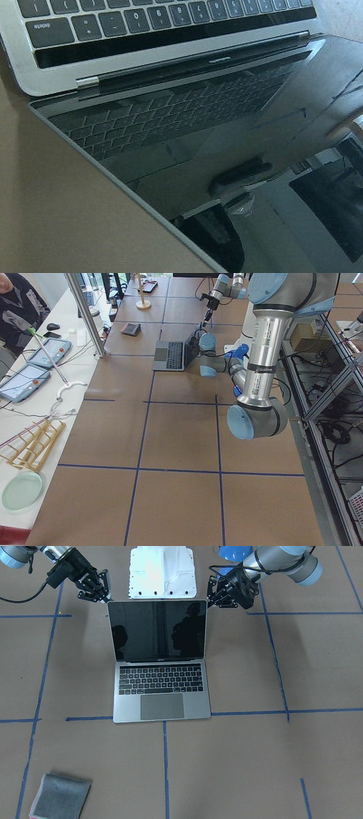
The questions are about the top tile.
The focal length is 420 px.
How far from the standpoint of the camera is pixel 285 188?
0.17 metres

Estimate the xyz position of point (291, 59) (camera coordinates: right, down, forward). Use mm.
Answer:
(87, -62, 333)

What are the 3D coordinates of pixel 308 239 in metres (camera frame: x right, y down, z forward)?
(0.042, 0.034, 0.138)

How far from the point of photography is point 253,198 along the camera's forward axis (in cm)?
16.0

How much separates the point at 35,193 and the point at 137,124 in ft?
0.25

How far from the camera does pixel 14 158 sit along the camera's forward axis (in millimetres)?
244

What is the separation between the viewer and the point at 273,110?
235 mm

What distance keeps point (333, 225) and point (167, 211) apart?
5.9 cm

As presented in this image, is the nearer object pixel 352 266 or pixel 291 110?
pixel 352 266

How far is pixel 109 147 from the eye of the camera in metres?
0.20

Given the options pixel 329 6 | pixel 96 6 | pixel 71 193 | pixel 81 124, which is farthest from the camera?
pixel 329 6

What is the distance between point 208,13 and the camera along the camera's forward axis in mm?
331

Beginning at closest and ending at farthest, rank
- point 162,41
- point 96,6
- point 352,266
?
1. point 352,266
2. point 96,6
3. point 162,41

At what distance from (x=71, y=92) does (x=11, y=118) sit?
39 mm

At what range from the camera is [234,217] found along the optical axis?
150 mm

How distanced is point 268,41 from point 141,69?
0.432 feet

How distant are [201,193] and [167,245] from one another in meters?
0.14

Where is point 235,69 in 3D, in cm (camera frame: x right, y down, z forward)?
(4.0, -4.9, 31.0)

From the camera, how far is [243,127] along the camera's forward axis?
21.7cm

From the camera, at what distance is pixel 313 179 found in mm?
170

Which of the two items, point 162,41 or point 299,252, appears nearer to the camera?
point 299,252

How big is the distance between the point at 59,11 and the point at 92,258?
0.503ft

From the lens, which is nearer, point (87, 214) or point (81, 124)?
point (81, 124)
